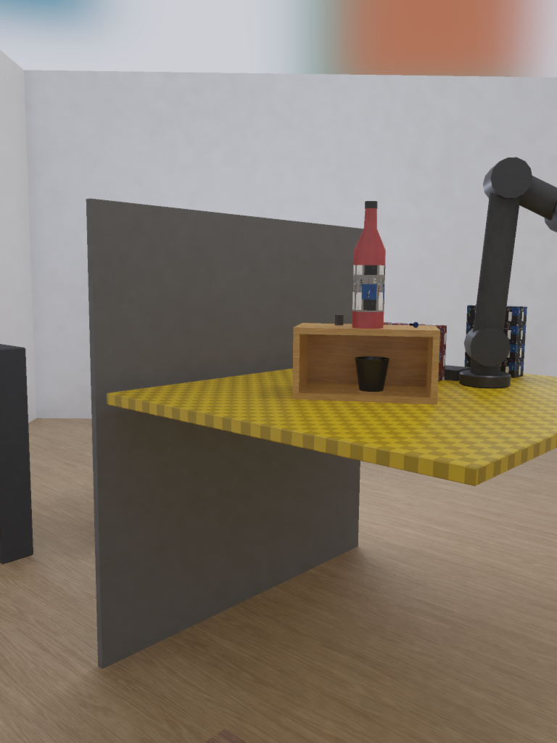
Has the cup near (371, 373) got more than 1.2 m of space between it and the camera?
yes
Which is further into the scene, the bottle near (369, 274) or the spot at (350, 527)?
The farther one is the spot at (350, 527).
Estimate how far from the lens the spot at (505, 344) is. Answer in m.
The spot at (505, 344) sits about 1.85 m away.
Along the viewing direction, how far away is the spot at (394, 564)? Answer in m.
The camera is 2.55 m from the spot at (394, 564).
